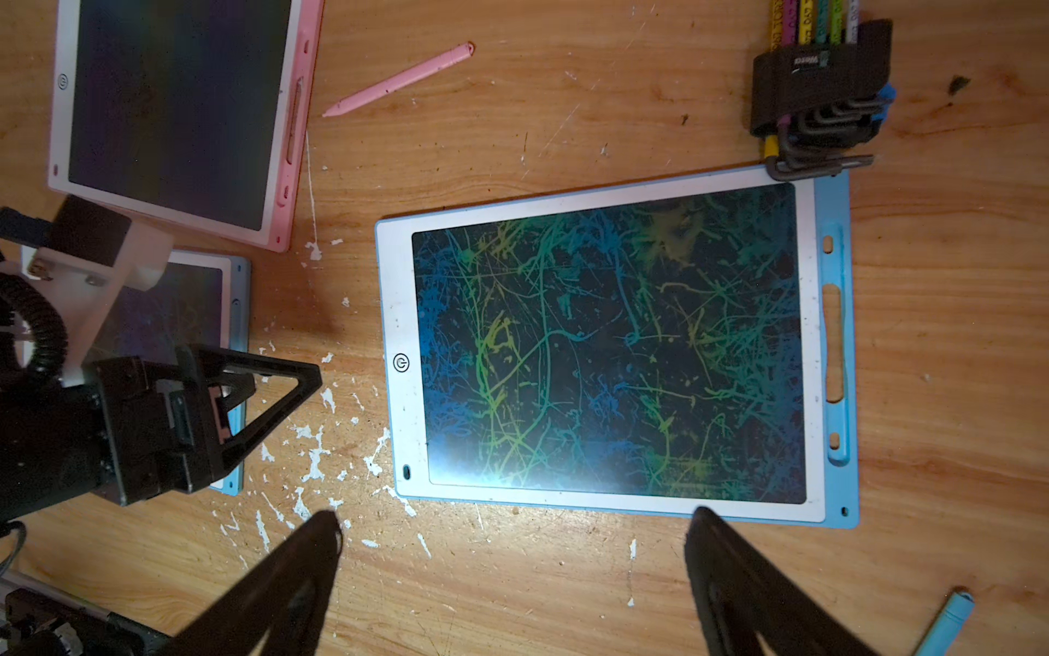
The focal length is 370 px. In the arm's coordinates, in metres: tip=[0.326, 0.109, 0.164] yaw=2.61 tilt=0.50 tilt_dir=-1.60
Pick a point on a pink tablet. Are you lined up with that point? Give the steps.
Pink tablet: at (183, 80)
Where the gripper would land: (575, 402)
Offset right in the image: about -0.329 m
Offset up in the image: about 0.234 m
Image right, in the arm's axes = (cos(yaw), sin(yaw)) = (cos(2.61), sin(2.61)) = (-0.862, 0.507)
Image up, in the arm's axes = (-sin(yaw), cos(yaw)) = (-0.507, -0.862)
Move = offset right * image right + offset up * image up = -0.329 * (-0.862, 0.507) + 0.234 * (-0.507, -0.862) = (0.165, -0.369) m
Goal = tip + move = (0.326, 0.109) + (0.165, -0.369) = (0.491, -0.260) m
Distance to move = sqrt(0.165^2 + (-0.369)^2) = 0.404 m
Lined up (within 0.02 m)? 0.404 >= 0.02, so no
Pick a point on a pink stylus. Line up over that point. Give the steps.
Pink stylus: at (460, 53)
Where the gripper would land: (575, 402)
Offset right in the image: about -0.077 m
Offset up in the image: about 0.214 m
Image right, in the arm's axes = (cos(yaw), sin(yaw)) = (cos(2.61), sin(2.61)) = (-0.862, 0.507)
Image up, in the arm's axes = (-sin(yaw), cos(yaw)) = (-0.507, -0.862)
Move = offset right * image right + offset up * image up = -0.077 * (-0.862, 0.507) + 0.214 * (-0.507, -0.862) = (-0.042, -0.224) m
Goal = tip + move = (0.326, 0.109) + (-0.042, -0.224) = (0.284, -0.115) m
Distance to move = sqrt((-0.042)^2 + (-0.224)^2) = 0.228 m
Lined up already (within 0.02 m)? 0.228 >= 0.02, so no
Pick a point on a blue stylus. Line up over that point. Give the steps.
Blue stylus: at (945, 630)
Where the gripper would land: (575, 402)
Offset right in the image: about 0.192 m
Offset up in the image: about -0.101 m
Image right, in the arm's axes = (cos(yaw), sin(yaw)) = (cos(2.61), sin(2.61)) = (-0.862, 0.507)
Image up, in the arm's axes = (-sin(yaw), cos(yaw)) = (-0.507, -0.862)
Move = offset right * image right + offset up * image up = 0.192 * (-0.862, 0.507) + (-0.101) * (-0.507, -0.862) = (-0.114, 0.184) m
Goal = tip + move = (0.326, 0.109) + (-0.114, 0.184) = (0.212, 0.293) m
Distance to move = sqrt((-0.114)^2 + 0.184^2) = 0.216 m
Lined up already (within 0.02 m)? 0.216 >= 0.02, so no
